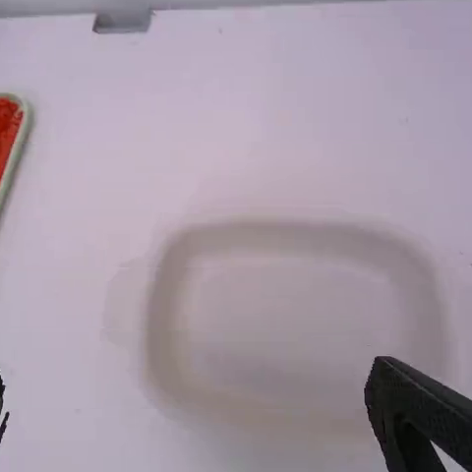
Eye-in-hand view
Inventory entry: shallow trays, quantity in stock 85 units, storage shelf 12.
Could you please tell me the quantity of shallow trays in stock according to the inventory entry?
85 units
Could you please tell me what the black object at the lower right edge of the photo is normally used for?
It looks like a gripper finger, which is normally used for grasping and holding things.
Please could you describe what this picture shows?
A blurry, pale, rounded rectangular dish or tray sits on a whitish surface, with part of a light-rimmed container holding something red at the left edge and black gripper parts at the lower edges.
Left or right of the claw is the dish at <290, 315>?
right
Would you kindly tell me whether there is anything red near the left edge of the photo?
Yes, there is something red near the left edge.
